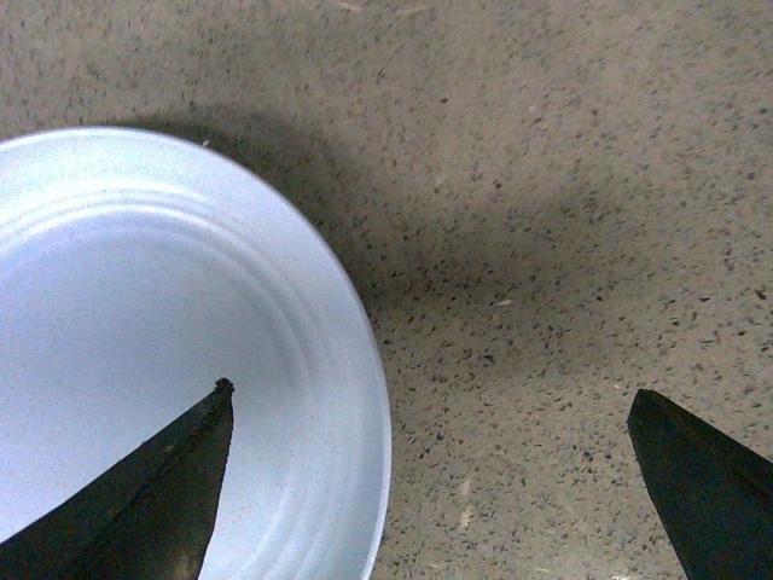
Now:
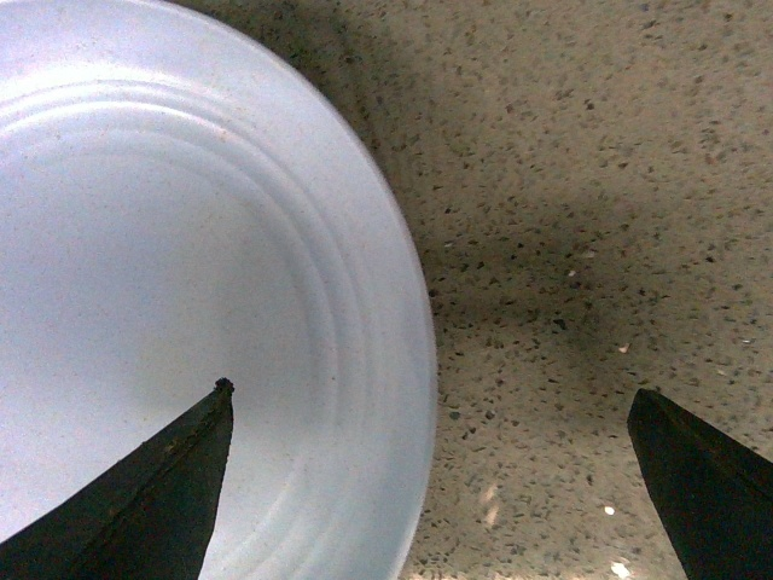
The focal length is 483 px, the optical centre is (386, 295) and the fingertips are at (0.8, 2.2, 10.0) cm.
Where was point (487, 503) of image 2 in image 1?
[444, 509]
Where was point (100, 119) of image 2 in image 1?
[105, 220]
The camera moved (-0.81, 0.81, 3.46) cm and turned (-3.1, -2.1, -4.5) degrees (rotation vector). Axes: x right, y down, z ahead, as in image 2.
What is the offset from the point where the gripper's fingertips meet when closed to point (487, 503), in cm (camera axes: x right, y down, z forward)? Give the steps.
In image 1: (444, 509)
Lens distortion: small
With the camera's turn undone = (444, 509) rotated by (3.1, 2.1, 4.5) degrees = (445, 484)
Disparity in x = 445 − 487 = -42 px
Pixels from centre = 445 − 386 = 59 px
Depth = (focal length × move right − pixels from centre × move ahead) ÷ disparity = (483 × (-0.81) − 59 × 3.46) ÷ (-42) = (-391.23 − 204.14) ÷ (-42) = -595.37 ÷ (-42) = 14.2 cm
Right of the camera = (x − centre x) × depth ÷ focal length = (487 − 386) × 14.2 ÷ 483 = 3.0 cm
Down from the camera = (y − centre y) × depth ÷ focal length = (503 − 295) × 14.2 ÷ 483 = 6.1 cm
From the fingertips = (right, down, depth) − fingertips = (3.0, 6.1, 14.2) − (0.8, 2.2, 10.0) = (2.2, 3.9, 4.2) cm
Between the fingers? no
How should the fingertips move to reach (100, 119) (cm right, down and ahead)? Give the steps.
In image 1: (105, 220)
Lens distortion: small
With the camera's turn undone = (105, 220) rotated by (3.1, 2.1, 4.5) degrees = (133, 174)
Disparity in y = 174 − 119 = 55 px
Pixels from centre = 174 − 295 = -121 px
Depth = (focal length × move down − pixels from centre × move ahead) ÷ disparity = (483 × 0.81 − (-121) × 3.46) ÷ 55 = (391.23 − (-418.66)) ÷ 55 = 809.89 ÷ 55 = 14.7 cm
Right of the camera ≈ -8.8 cm
Down from the camera ≈ -5.5 cm
From the fingertips = (right, down, depth) − fingertips = (-8.8, -5.5, 14.7) − (0.8, 2.2, 10.0) = (-9.6, -7.7, 4.7) cm
Between the fingers? no
